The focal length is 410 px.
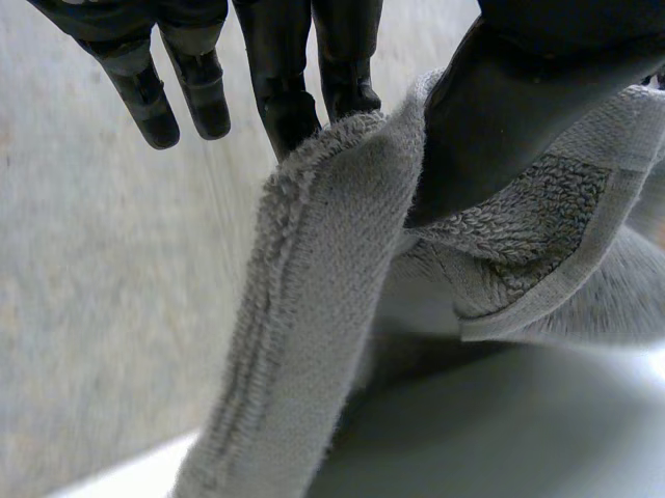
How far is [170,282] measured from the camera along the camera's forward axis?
21.66 inches

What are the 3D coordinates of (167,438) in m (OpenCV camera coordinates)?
(-0.210, 0.236, 0.512)

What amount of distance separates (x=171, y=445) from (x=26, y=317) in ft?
0.74

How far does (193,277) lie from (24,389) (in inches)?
8.79

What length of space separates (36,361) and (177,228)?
0.737 ft

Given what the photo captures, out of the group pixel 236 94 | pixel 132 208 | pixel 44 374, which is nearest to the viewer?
pixel 44 374

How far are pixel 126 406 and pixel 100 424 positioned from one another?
32mm

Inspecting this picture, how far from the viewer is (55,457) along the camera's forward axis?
44.4cm

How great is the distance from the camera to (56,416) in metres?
0.45

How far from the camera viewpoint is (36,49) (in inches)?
19.79

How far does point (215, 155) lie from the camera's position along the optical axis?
622 millimetres

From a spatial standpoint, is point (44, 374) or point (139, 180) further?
point (139, 180)

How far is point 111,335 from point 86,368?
0.04 meters

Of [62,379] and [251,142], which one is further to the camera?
[251,142]

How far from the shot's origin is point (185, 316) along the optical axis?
0.55 metres

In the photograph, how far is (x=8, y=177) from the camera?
463mm

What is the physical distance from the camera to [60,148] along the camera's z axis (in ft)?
1.64

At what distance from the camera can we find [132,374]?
503 millimetres

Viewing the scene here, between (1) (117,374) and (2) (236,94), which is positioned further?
(2) (236,94)

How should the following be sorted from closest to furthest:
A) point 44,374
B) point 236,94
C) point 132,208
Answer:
1. point 44,374
2. point 132,208
3. point 236,94

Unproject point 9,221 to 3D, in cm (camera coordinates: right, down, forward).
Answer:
(-36.6, -3.5, 45.7)

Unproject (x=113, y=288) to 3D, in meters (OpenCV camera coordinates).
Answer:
(-0.275, 0.046, 0.507)

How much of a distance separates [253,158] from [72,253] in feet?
0.97
